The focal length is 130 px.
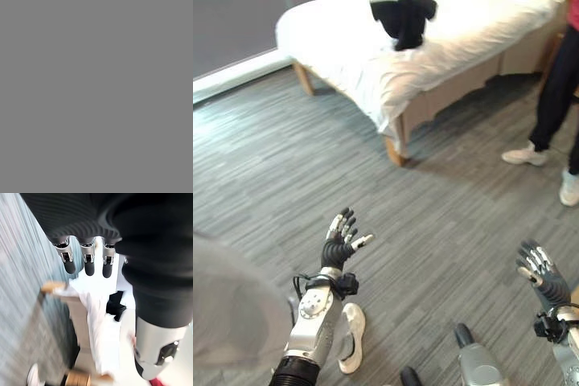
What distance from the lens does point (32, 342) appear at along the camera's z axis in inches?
37.78

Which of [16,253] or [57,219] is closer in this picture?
[57,219]

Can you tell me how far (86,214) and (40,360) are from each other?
1302 millimetres

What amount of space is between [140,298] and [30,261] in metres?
0.927

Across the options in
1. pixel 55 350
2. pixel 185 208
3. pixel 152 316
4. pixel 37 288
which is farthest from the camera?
pixel 55 350

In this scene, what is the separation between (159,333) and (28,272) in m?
0.925

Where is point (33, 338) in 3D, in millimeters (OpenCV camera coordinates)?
(-473, 372, 966)

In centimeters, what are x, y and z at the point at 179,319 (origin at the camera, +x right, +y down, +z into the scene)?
(4.2, 1.5, 5.9)

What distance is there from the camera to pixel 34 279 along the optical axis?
91.6 centimetres

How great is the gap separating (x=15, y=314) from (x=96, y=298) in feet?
1.659

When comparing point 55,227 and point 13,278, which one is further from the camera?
point 13,278

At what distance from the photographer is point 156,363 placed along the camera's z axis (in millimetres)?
77

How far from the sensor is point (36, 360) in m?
1.032

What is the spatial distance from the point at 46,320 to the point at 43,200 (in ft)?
3.810

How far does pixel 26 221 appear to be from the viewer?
78.7 cm

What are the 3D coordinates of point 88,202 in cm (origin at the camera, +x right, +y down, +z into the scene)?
(-0.3, -3.8, 5.8)

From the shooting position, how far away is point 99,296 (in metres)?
0.926

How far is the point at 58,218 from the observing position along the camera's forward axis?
2.93 inches

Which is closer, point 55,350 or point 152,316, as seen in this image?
point 152,316

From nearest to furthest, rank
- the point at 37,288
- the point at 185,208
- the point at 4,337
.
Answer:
1. the point at 185,208
2. the point at 4,337
3. the point at 37,288

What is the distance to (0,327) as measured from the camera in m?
0.702

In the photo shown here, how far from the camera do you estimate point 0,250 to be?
0.658 m

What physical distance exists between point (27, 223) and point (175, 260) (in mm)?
947
